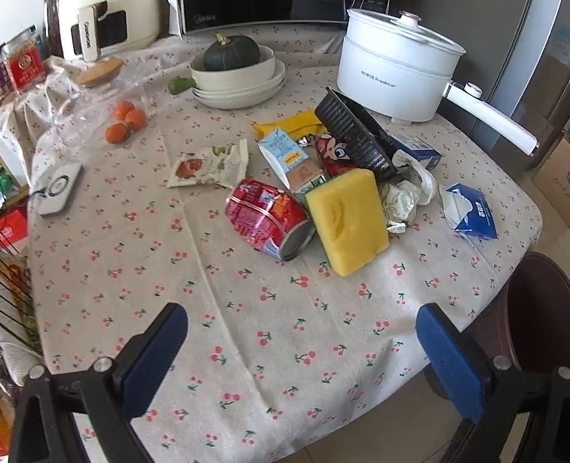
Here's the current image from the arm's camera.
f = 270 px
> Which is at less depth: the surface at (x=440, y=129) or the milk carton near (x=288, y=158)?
the milk carton near (x=288, y=158)
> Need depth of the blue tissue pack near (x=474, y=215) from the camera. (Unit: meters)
0.289 meters
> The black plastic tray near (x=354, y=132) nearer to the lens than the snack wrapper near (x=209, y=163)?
yes
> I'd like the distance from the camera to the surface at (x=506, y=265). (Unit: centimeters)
27.0 centimeters
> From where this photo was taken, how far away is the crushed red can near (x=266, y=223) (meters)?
0.258 meters
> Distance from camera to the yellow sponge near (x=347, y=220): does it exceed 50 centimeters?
no
